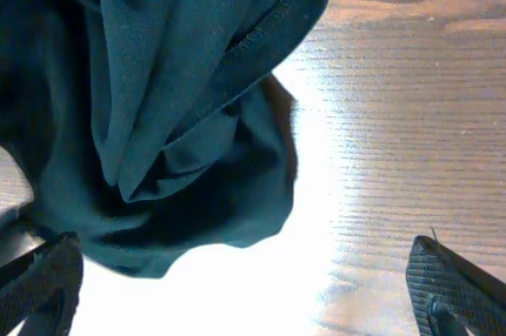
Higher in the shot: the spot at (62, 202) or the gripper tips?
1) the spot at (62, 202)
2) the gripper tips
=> 1
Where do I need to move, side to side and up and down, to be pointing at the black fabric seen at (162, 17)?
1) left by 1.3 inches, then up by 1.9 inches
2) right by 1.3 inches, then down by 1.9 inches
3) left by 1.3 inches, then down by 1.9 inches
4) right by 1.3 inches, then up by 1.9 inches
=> 1
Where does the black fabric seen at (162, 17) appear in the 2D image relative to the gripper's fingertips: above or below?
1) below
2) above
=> 2
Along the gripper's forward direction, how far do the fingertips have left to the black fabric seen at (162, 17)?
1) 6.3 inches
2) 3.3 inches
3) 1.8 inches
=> 2
